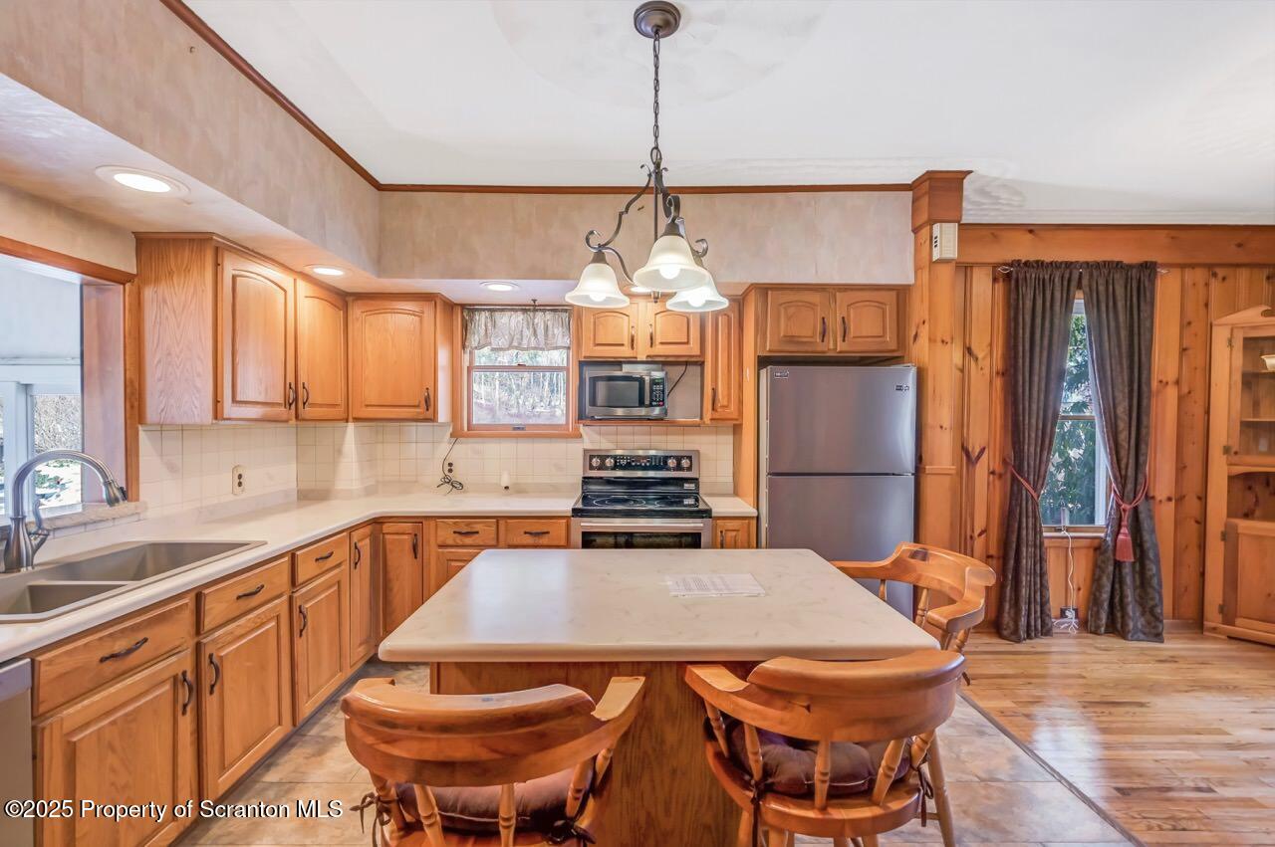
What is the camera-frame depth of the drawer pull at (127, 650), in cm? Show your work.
Edge pixels: (99, 663), (149, 640)
True span across the view ~ 15.0 cm
Apparent span = sqrt((149 - 99)**2 + (663 - 640)**2) = 55 px
Focal length ~ 530 px
Distance from the camera = focal length * true span / apparent span = 530 * 15.0 / 55 = 144.5 cm
